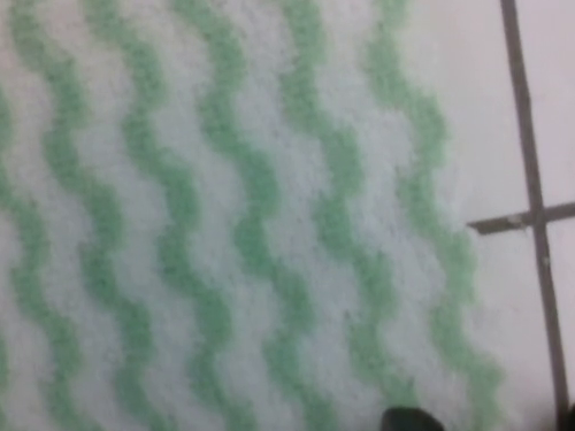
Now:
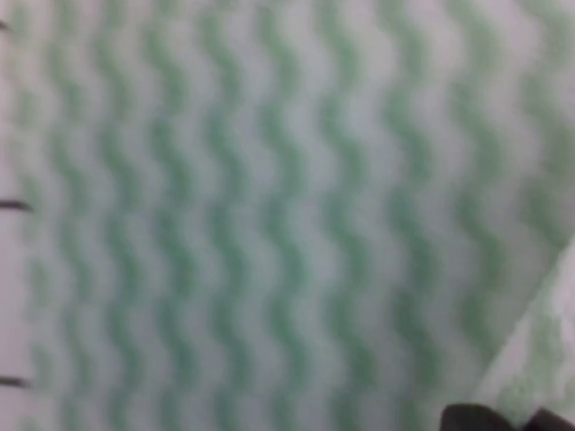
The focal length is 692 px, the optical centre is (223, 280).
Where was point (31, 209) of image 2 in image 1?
out of view
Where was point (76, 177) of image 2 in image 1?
out of view
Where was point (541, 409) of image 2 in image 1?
on the gripper
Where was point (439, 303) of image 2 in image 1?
out of view
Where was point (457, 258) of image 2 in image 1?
out of view
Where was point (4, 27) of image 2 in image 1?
out of view
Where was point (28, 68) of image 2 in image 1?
out of view
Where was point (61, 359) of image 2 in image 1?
out of view
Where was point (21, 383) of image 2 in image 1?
out of view
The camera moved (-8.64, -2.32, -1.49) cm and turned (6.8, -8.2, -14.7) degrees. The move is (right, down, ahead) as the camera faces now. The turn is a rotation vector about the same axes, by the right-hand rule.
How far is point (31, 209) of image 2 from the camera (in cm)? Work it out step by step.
Same point in image 1: out of view, so can't triangulate
Depth ≈ 22.7 cm
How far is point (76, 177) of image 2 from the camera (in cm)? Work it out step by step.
Same point in image 1: out of view, so can't triangulate
Depth ≈ 22.0 cm
